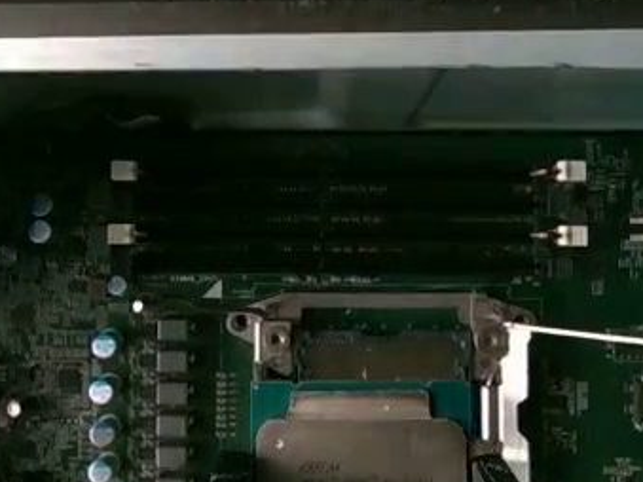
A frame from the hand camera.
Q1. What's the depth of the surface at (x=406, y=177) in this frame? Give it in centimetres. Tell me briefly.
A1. Looking through the camera, the surface at (x=406, y=177) is about 25.3 cm away.

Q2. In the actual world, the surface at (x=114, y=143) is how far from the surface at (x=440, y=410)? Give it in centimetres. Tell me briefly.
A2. The surface at (x=114, y=143) and the surface at (x=440, y=410) are 15.0 cm apart.

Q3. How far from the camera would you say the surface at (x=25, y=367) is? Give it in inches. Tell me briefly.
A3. From where the picture was taken, the surface at (x=25, y=367) is about 10.2 in away.

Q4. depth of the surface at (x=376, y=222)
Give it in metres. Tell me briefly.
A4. The surface at (x=376, y=222) appears at a camera distance of 0.253 m.

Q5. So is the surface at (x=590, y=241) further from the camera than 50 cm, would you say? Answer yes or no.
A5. No.

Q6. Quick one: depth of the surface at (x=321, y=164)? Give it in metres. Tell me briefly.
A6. The surface at (x=321, y=164) sits 0.254 m from the camera.

